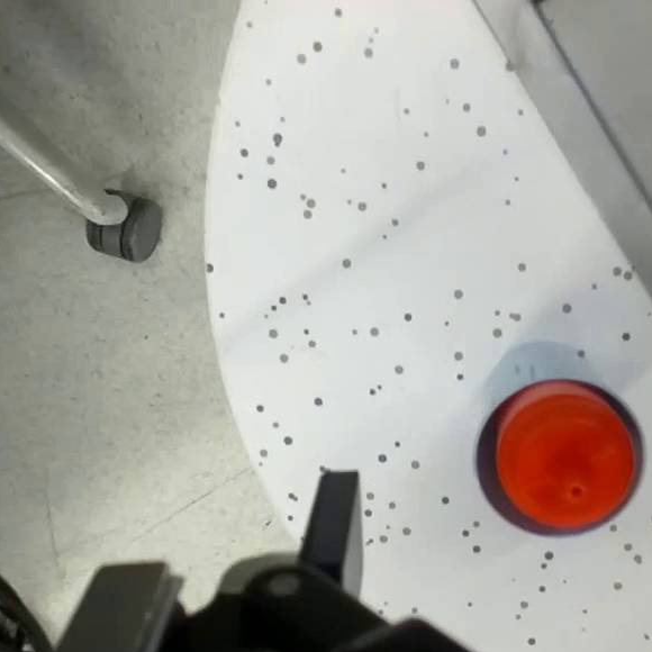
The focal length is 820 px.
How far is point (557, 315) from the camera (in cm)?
27.8
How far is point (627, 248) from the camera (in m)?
0.268
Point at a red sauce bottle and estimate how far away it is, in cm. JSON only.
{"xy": [567, 454], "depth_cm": 20.2}
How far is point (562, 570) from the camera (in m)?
0.302
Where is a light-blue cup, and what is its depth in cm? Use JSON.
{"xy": [540, 361], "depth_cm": 28.1}
